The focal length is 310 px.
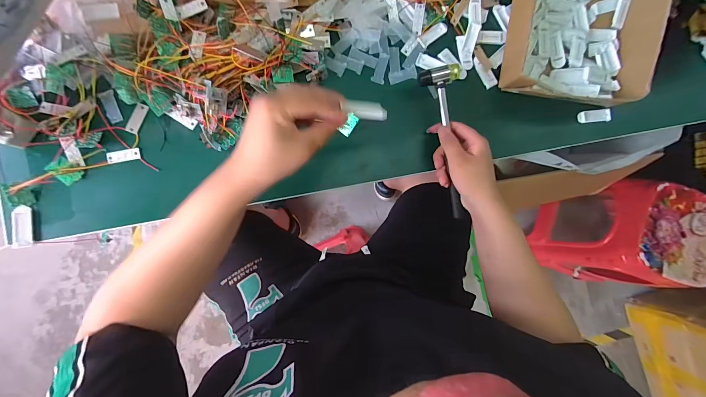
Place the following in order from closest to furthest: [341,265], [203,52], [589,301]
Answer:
[203,52]
[341,265]
[589,301]

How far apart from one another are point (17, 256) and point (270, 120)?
1446 millimetres

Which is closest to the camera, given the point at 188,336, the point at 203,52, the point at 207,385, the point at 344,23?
the point at 207,385

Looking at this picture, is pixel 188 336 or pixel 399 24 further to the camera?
pixel 188 336

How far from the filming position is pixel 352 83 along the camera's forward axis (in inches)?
19.69

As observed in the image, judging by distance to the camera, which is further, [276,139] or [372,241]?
[372,241]

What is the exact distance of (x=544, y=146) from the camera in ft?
1.777

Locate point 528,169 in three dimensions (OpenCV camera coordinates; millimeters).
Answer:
(478, -79, 834)

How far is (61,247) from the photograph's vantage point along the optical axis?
3.666 feet

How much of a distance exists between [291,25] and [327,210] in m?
0.830

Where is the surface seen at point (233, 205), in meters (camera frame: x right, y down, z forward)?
(-0.132, 0.008, 0.338)

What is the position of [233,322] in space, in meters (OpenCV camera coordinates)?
(-0.239, 0.249, 0.613)

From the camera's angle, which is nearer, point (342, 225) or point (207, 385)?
point (207, 385)

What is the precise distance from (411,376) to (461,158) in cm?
29.6

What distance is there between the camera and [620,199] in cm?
89.6

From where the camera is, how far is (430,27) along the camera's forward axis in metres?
0.511

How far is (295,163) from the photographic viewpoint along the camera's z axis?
0.329 m

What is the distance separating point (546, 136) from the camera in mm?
550

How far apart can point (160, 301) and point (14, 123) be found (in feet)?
1.121

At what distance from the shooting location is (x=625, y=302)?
138.0 cm

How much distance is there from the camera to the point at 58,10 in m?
0.449

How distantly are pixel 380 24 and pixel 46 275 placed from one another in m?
1.447

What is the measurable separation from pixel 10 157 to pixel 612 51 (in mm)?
938
